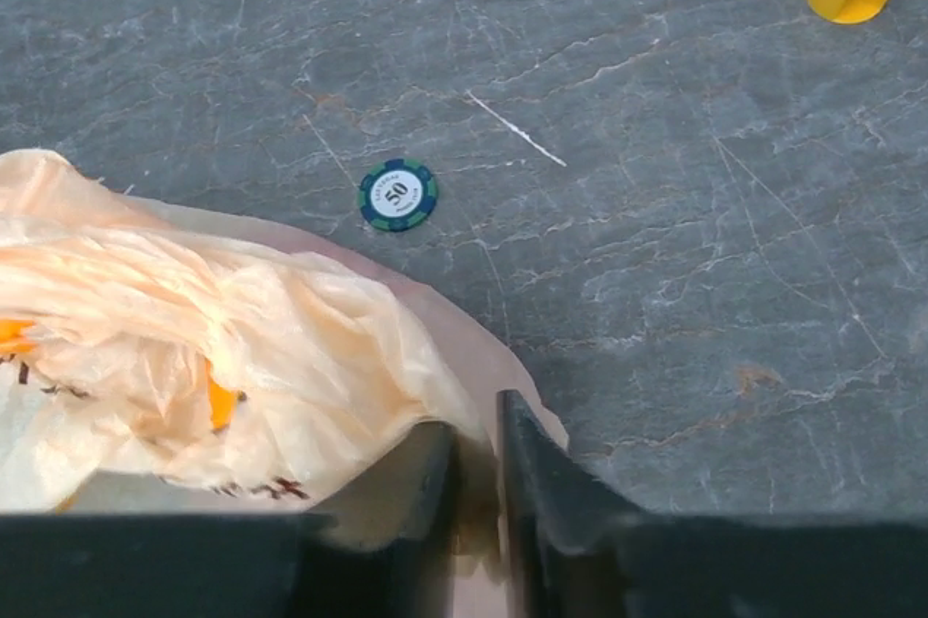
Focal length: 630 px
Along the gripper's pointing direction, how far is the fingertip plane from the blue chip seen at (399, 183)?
176 millimetres

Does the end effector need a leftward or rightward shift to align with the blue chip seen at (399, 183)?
left

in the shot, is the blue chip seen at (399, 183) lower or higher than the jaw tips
higher

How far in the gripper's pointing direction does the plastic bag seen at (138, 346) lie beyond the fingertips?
19 millimetres

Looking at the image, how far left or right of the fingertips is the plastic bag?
left by 89 millimetres

